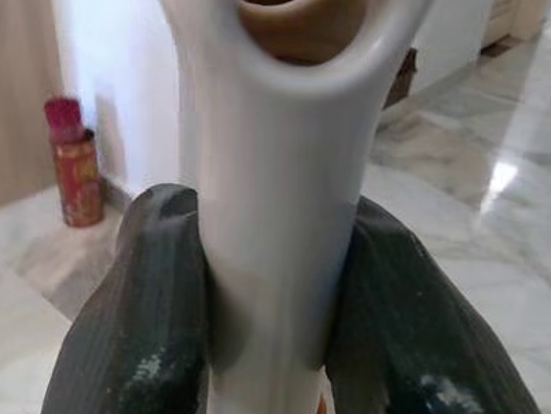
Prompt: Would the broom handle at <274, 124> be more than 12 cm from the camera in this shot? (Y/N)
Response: N

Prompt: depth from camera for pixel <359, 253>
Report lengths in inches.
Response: Around 2.9 in

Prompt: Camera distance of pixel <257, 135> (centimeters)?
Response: Around 6.2 cm

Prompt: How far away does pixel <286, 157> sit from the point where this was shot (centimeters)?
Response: Around 6.1 cm

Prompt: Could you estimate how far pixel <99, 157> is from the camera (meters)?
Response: Around 1.290 m

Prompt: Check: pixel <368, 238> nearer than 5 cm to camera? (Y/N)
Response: N

